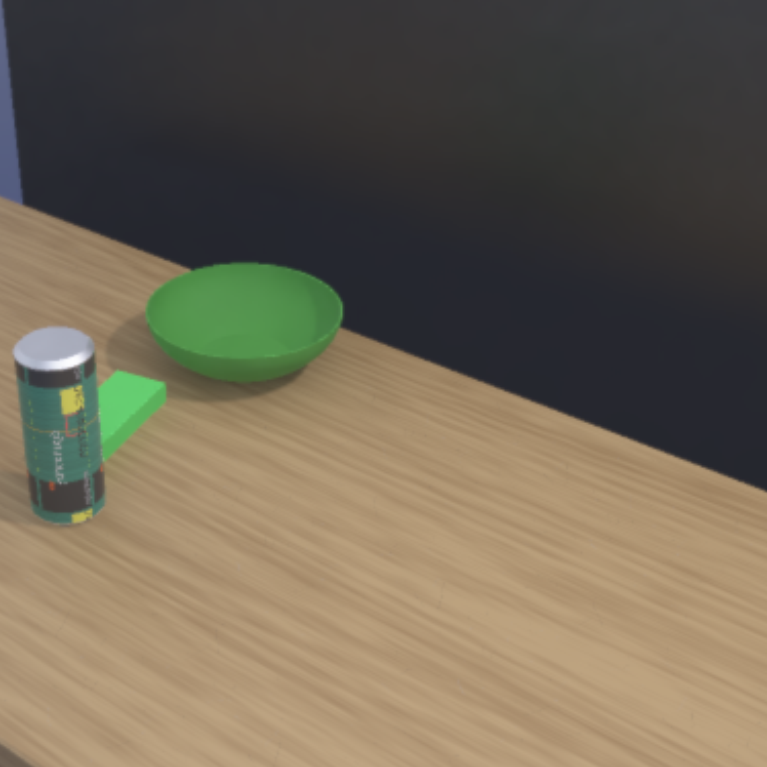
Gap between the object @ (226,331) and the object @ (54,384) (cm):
13.1cm
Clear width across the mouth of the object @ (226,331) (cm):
15.9cm
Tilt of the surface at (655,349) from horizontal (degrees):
90 deg
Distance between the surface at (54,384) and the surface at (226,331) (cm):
31.1cm
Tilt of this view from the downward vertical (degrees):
58 deg
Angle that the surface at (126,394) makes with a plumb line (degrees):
90 deg
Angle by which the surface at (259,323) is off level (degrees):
32 deg
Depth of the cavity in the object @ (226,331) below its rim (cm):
4.6cm
